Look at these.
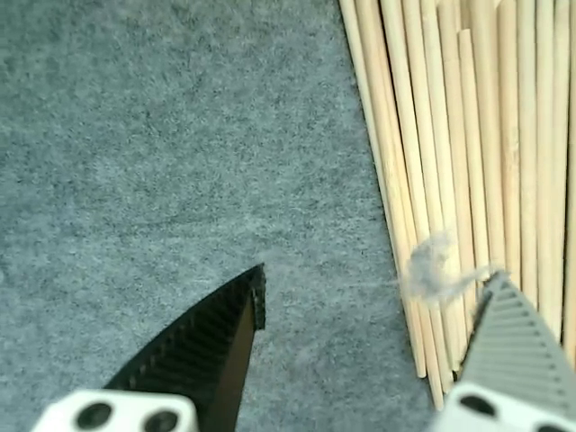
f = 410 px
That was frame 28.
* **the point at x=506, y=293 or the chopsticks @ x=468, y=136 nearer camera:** the point at x=506, y=293
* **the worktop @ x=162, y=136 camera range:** 167 mm
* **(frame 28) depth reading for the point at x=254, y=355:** 197 mm
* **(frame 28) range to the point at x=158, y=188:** 174 mm
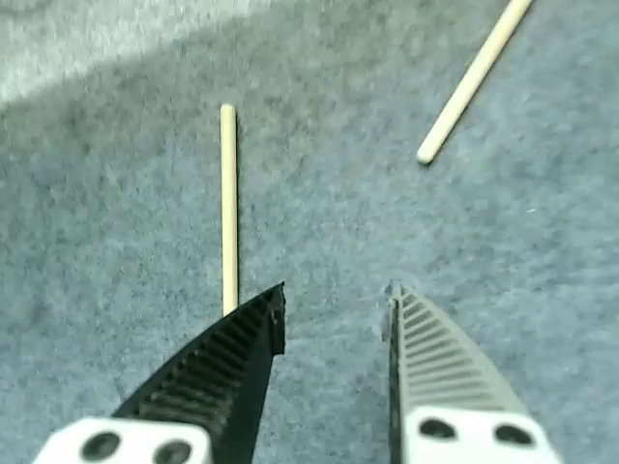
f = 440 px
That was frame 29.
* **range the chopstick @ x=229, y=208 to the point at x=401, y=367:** 93 mm
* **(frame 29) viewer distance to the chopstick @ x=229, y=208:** 163 mm
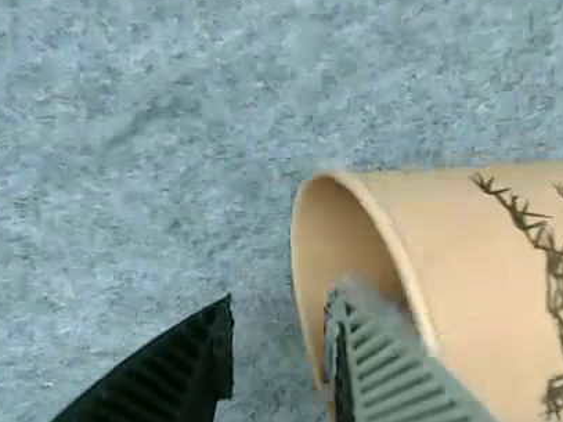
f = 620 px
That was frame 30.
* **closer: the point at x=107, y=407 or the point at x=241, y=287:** the point at x=107, y=407
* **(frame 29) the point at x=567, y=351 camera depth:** 140 mm
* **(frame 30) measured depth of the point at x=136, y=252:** 159 mm
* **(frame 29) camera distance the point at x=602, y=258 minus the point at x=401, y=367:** 41 mm
